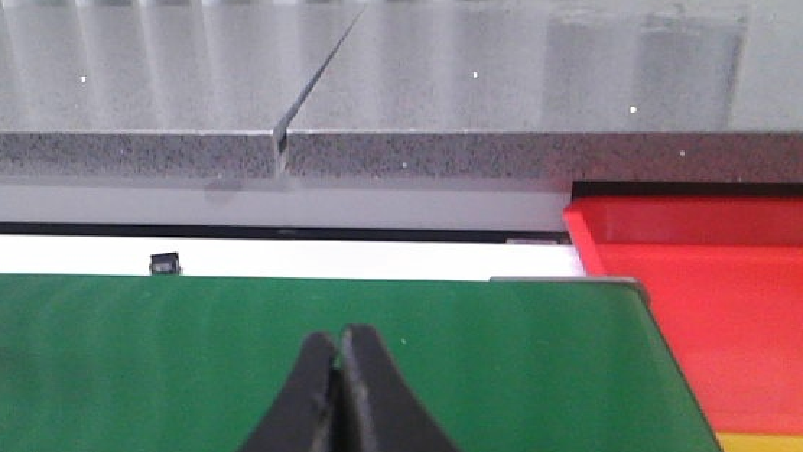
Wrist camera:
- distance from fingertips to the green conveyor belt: 9.1 in.
